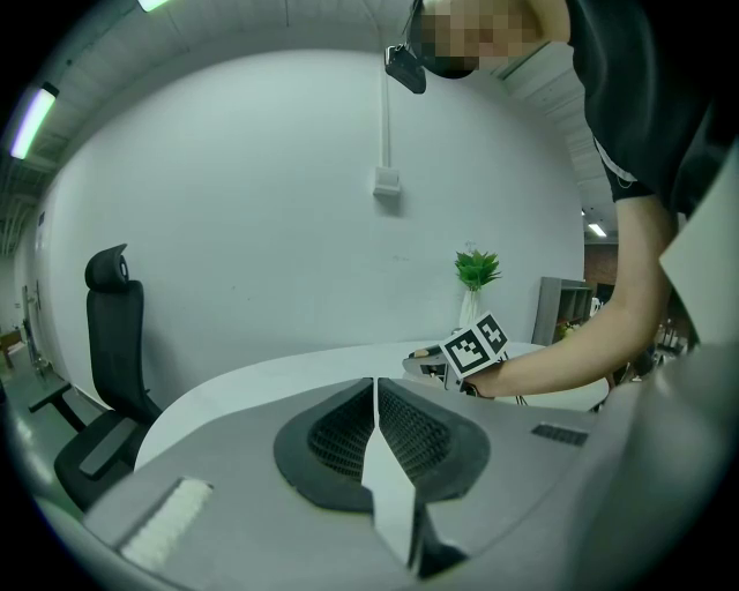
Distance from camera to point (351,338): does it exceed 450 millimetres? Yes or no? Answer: yes
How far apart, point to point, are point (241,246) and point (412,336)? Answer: 707 millimetres
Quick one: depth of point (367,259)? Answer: 590 millimetres
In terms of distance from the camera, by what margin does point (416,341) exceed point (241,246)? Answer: 171 millimetres
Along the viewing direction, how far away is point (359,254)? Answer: 583 millimetres
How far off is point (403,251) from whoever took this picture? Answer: 610 millimetres
